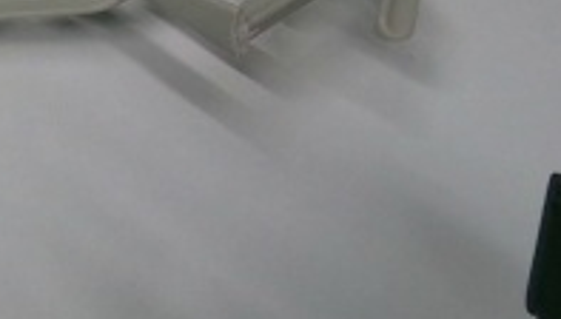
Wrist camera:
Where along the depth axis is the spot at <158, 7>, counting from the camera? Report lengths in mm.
199 mm.

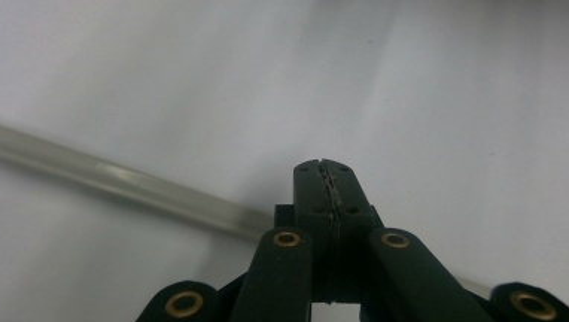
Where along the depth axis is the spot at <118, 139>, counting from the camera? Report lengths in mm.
120 mm.

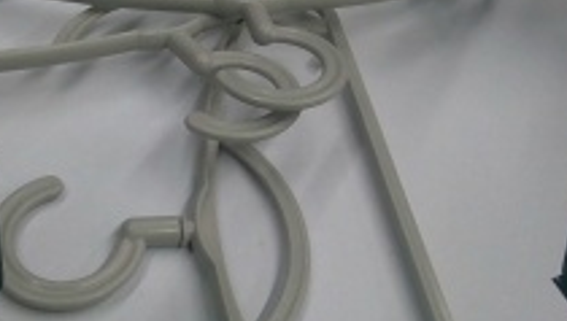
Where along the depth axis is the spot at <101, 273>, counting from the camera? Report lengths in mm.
236 mm.

